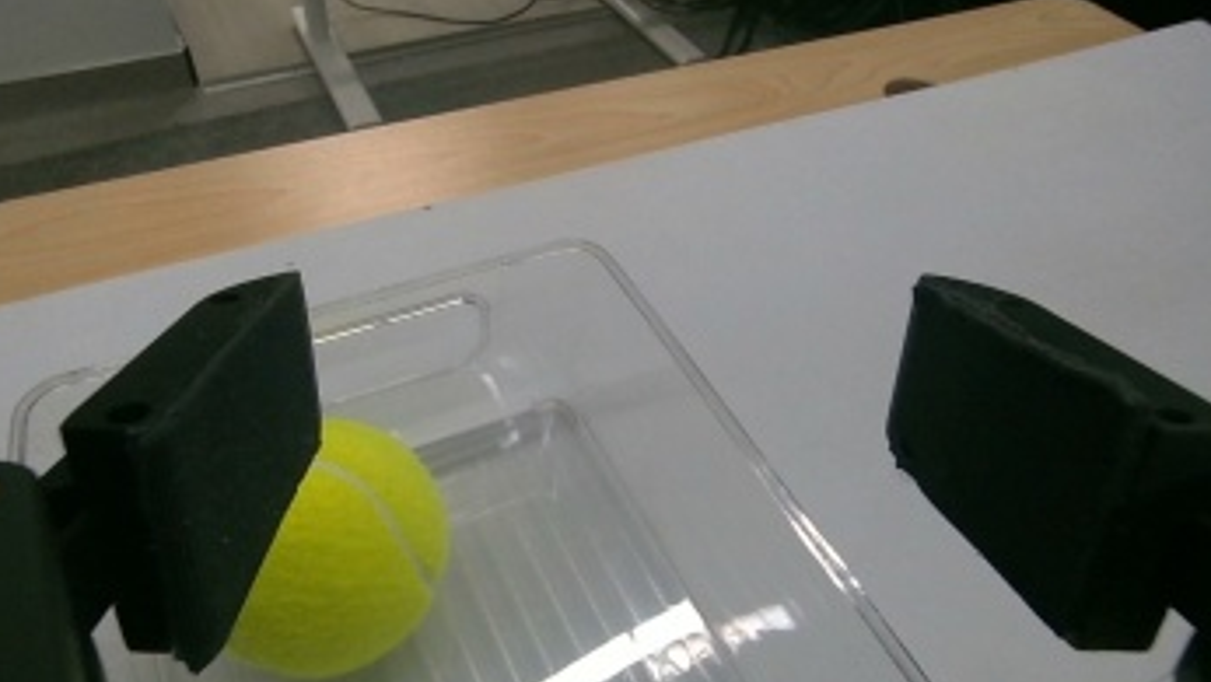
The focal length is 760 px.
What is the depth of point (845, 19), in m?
1.532
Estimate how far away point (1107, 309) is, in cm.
34.4
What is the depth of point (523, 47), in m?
1.822
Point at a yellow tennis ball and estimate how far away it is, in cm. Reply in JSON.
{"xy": [341, 550], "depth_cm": 17.4}
